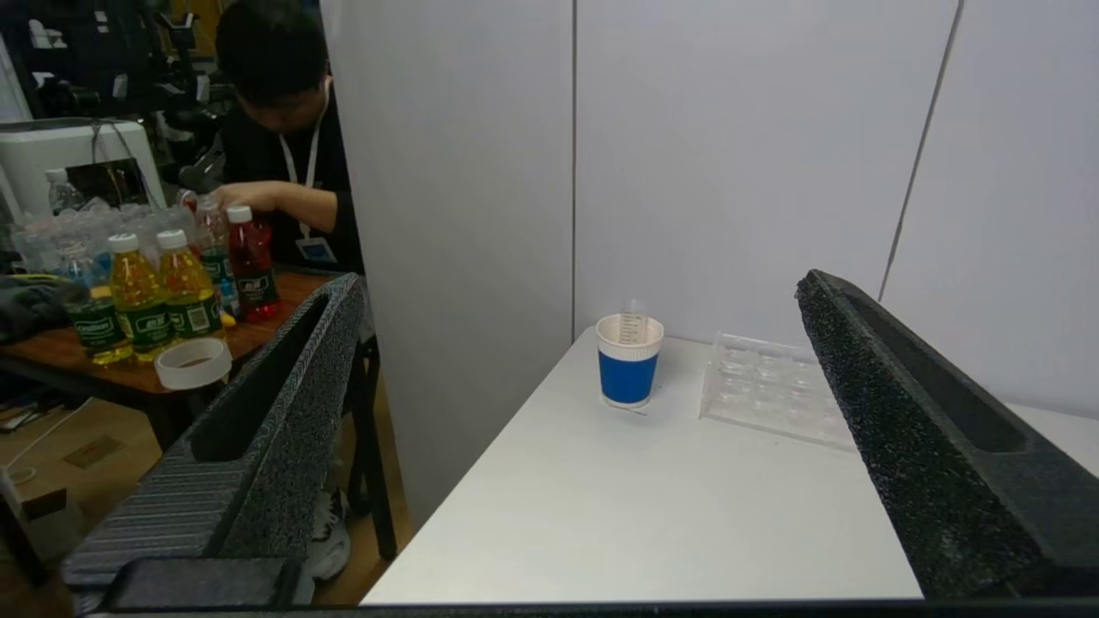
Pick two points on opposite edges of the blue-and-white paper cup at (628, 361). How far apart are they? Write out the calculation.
True size ~ 6.5 cm
Opposite edges: (598, 361), (656, 361)
Size in the image = 656 - 598 = 58 px
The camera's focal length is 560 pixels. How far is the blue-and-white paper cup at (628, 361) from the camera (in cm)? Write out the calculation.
Distance from the camera = focal length * true size / size in the image = 560 * 6.5 / 58 = 62.8 cm
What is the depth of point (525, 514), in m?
0.517
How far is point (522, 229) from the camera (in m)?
0.862
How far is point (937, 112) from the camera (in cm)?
56.8
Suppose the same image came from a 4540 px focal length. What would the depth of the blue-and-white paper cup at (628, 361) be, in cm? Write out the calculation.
Distance from the camera = focal length * true size / size in the image = 4540 * 6.5 / 58 = 508.8 cm
